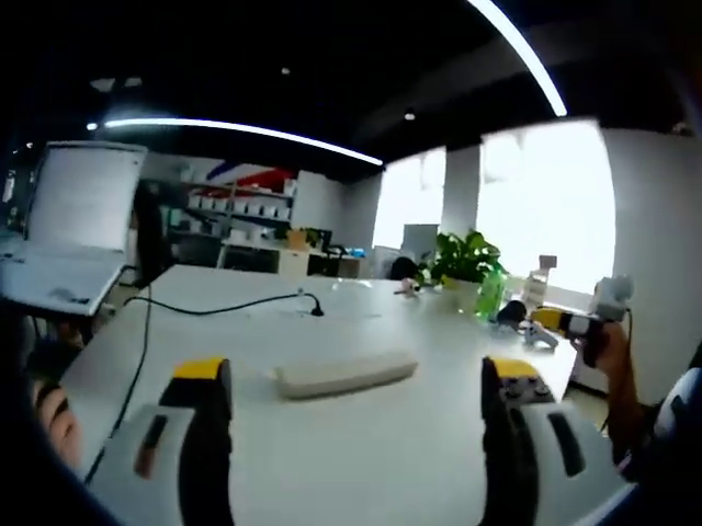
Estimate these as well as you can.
Question: Which is further into the scene, the point at (364, 155) or the point at (448, 172)?
A. the point at (448, 172)
B. the point at (364, 155)
Answer: B.

Question: How do the point at (432, 110) and the point at (235, 201) compare, which is closer to the camera?
A. the point at (432, 110)
B. the point at (235, 201)
Answer: A.

Question: what's the real distance the point at (301, 182) to the point at (448, 172)
A. 3.25 meters
B. 16.72 meters
C. 9.68 meters
D. 5.61 meters
Answer: A.

Question: How far does the point at (301, 182) lie from the point of view of this shot?
A. 2.90 meters
B. 4.85 meters
Answer: B.

Question: Depth estimate for the point at (234, 123), please.
A. 2.69 meters
B. 4.95 meters
Answer: A.

Question: How far does the point at (354, 364) lie from the point of view of this shot?
A. 0.70 meters
B. 1.51 meters
C. 0.33 meters
D. 3.24 meters
Answer: C.

Question: Distance from the point at (354, 364) to the point at (234, 123)?
A. 3.77 meters
B. 5.94 meters
Answer: A.

